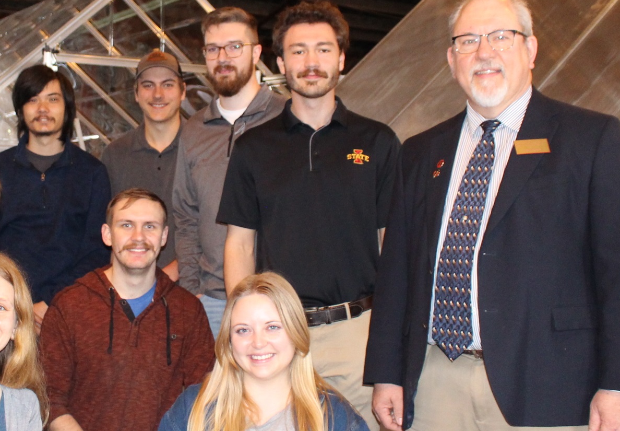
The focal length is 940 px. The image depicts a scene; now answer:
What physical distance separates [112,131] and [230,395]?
448cm

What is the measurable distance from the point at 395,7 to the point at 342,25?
14338 millimetres

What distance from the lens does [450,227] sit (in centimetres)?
275

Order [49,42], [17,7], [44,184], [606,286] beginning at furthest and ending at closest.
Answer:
[17,7]
[49,42]
[44,184]
[606,286]

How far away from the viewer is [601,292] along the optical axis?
2.53 m

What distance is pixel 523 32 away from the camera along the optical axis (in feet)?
8.85

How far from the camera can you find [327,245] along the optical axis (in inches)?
124

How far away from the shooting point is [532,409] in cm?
253

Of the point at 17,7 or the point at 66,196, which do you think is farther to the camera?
the point at 17,7

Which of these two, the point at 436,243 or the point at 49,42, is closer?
the point at 436,243

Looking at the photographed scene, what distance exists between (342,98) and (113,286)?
7.28 feet

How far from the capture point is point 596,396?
250cm

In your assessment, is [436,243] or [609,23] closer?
[436,243]

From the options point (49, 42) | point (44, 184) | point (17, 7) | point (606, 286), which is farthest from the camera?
point (17, 7)

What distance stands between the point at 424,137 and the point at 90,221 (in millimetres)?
1682

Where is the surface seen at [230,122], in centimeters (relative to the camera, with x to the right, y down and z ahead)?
(-33, -39, 386)

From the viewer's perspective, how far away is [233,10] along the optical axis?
3720 mm

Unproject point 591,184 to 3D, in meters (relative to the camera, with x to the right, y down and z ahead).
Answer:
(0.75, -0.08, 2.57)

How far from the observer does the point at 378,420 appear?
115 inches

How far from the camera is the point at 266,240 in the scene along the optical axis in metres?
3.22

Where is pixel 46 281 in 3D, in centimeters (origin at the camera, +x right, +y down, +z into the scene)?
(-111, 28, 386)

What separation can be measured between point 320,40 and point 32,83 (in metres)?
1.46

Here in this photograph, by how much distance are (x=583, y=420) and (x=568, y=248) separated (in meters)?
0.45
